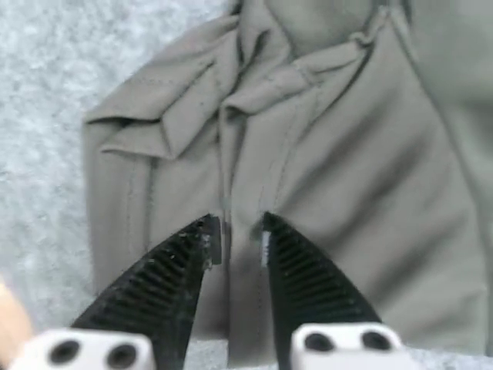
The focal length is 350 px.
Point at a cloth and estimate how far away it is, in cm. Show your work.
Pixel: (240, 125)
Opposite edges: (87, 191), (462, 171)
Apparent size = sqrt((462 - 87)^2 + (191 - 171)^2) = 376 px
Physical size: about 12.5 cm
Depth = focal length * physical size / apparent size = 350 * 12.5 / 376 = 11.6 cm
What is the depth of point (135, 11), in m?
0.09
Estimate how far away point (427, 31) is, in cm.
10.0
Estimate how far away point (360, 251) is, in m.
0.13
